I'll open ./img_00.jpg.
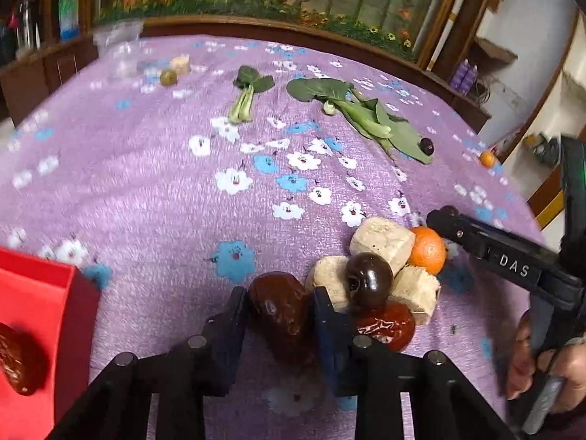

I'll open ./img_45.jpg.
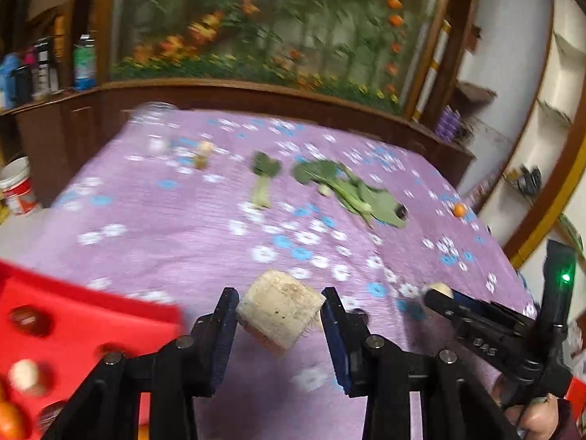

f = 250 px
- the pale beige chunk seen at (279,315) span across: 0.031 m.
